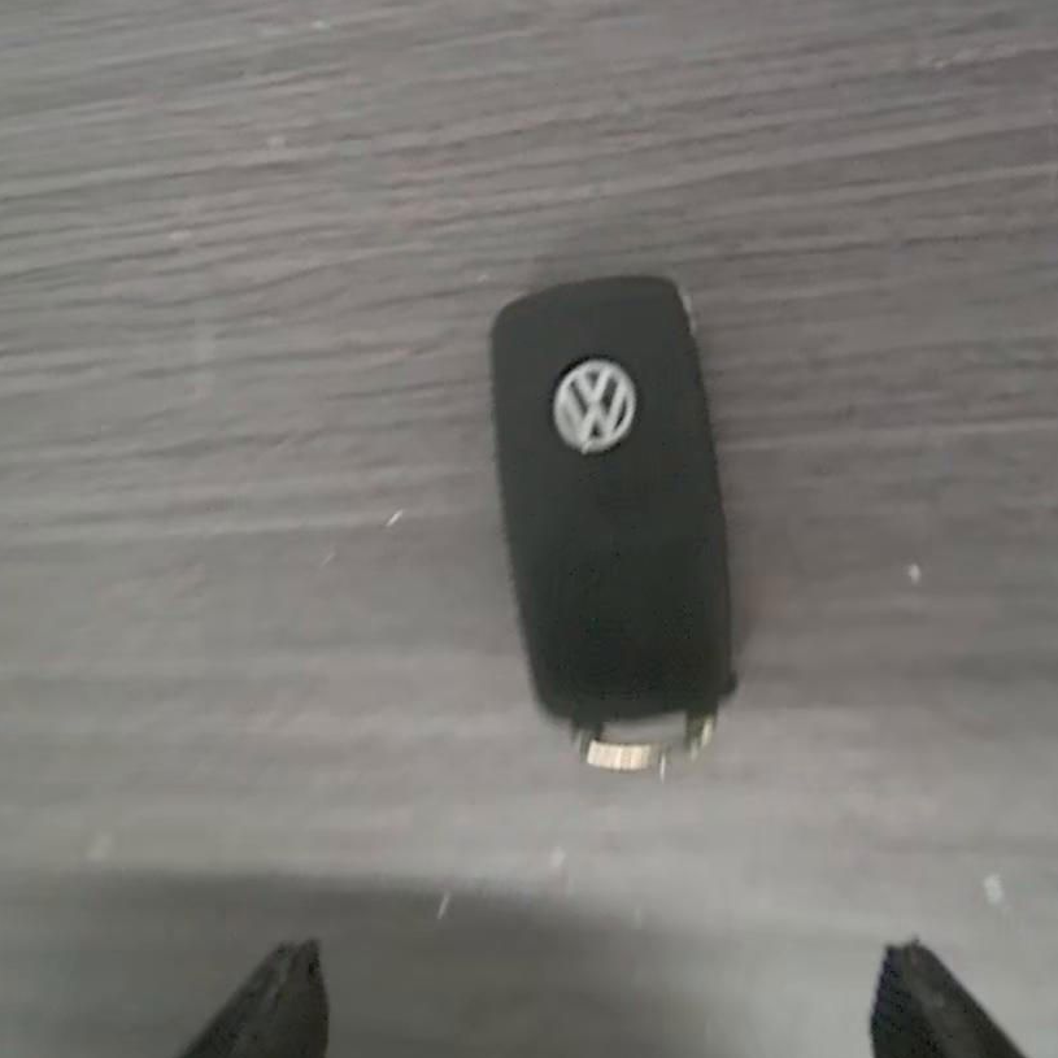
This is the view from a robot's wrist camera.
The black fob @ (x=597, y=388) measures 32mm across.
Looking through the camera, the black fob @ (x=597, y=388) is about 130mm away.
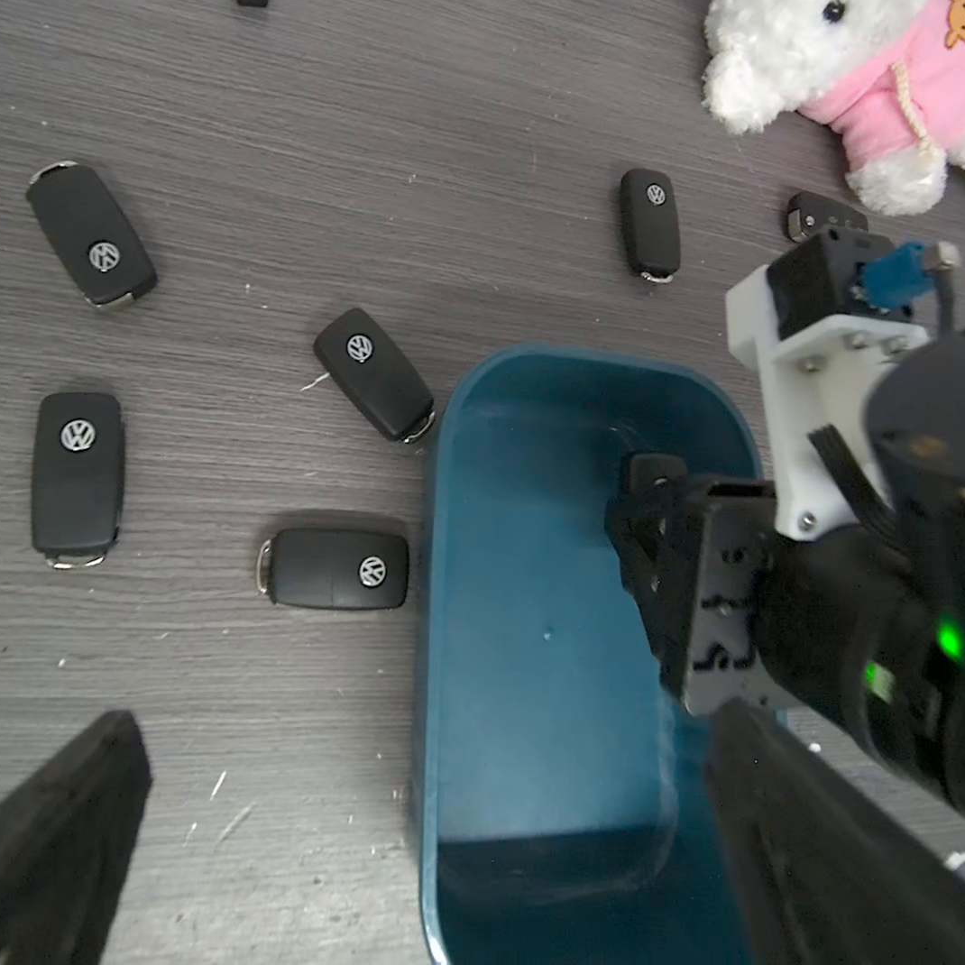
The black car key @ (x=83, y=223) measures 34mm across.
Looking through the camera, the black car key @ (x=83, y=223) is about 281mm away.
